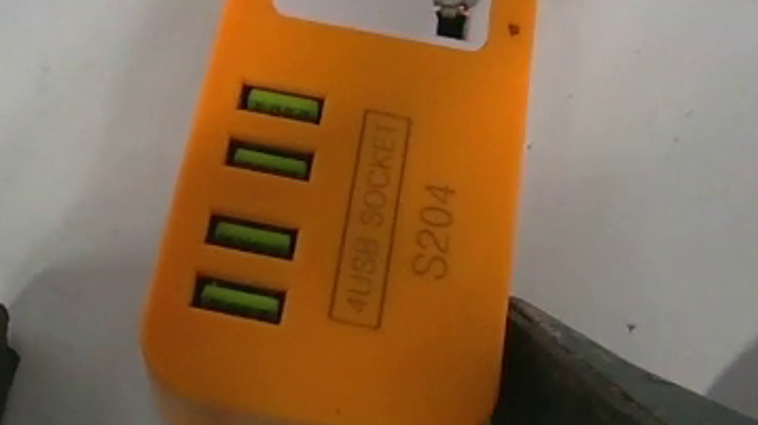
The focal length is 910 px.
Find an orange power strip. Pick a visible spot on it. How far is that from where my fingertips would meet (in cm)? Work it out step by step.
Where the fingertips would meet: pixel (243, 320), depth ≈ 14.9 cm
Orange power strip: pixel (322, 326), depth ≈ 12.3 cm
Ahead = object depth − fingertip depth = 12.3 − 14.9 = -2.6 cm
Right of the fingertips ≈ 1.1 cm
Down from the fingertips ≈ -0.2 cm
Distance = √(ahead² + right² + down²) = √((-2.6)² + 1.1² + (-0.2)²) = 2.8 cm
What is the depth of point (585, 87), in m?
0.176
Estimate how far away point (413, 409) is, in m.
0.119
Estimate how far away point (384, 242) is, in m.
0.127
